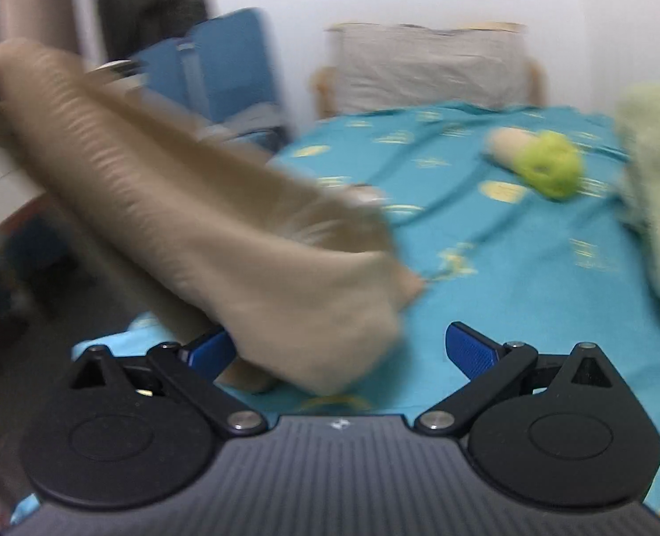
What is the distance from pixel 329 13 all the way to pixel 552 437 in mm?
1365

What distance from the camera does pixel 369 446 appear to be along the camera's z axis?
0.052 meters

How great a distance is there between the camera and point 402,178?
53.2cm

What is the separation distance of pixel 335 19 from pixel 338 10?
1.56 inches

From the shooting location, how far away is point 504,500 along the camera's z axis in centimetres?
3.5

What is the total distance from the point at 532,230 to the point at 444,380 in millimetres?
254

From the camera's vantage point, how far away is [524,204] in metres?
0.408

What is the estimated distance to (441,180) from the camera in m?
0.499

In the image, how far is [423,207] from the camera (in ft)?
1.436

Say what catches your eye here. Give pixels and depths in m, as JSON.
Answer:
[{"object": "teal sheet", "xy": [513, 292], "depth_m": 0.285}, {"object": "lime-green plush toy", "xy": [550, 167], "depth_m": 0.404}, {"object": "bed", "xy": [491, 256], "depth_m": 0.331}]

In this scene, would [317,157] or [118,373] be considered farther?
[317,157]

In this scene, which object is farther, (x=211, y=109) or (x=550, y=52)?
(x=211, y=109)

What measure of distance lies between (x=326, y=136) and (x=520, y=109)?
613mm

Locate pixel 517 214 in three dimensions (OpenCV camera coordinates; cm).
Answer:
(25.4, -7.1, 39.2)

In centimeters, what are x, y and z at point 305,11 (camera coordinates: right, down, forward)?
(-10.6, -99.2, 99.1)

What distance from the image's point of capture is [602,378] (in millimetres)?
63

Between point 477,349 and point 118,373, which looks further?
point 477,349

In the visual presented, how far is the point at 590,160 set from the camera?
1.599 feet
